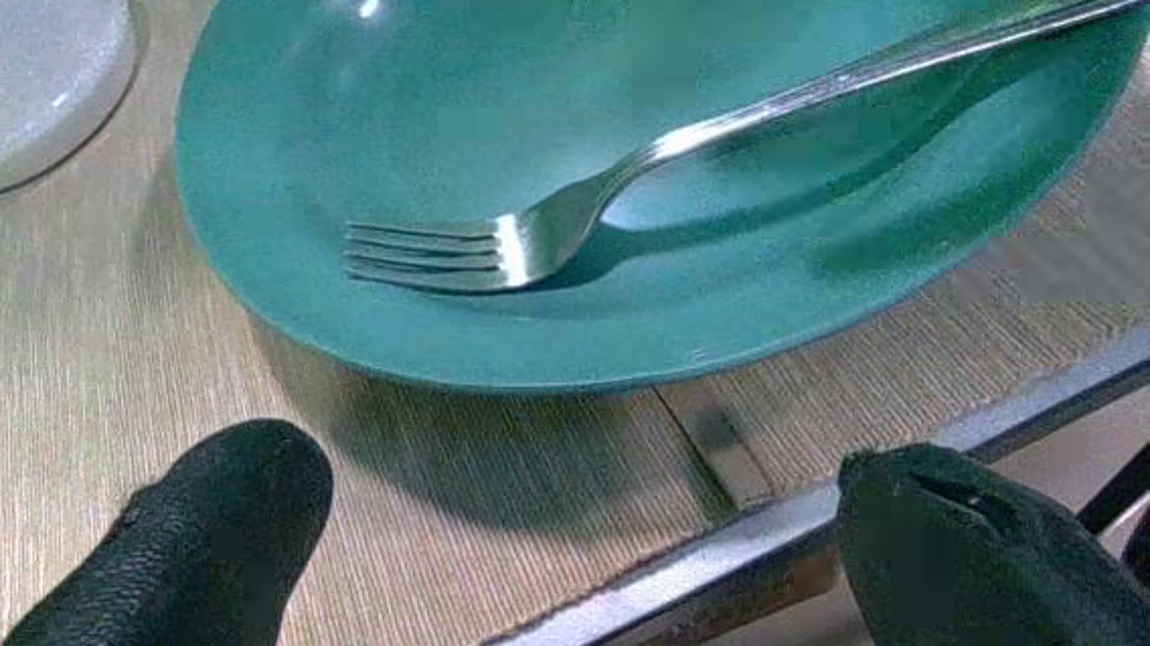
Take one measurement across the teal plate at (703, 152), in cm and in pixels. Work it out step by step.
Physical span ≈ 19.1 cm
Edge pixels: (177, 152), (1078, 152)
Span in pixels = 1078 - 177 = 901 px
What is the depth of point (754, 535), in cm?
15.6
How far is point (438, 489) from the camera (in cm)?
17.8
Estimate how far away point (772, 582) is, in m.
0.160
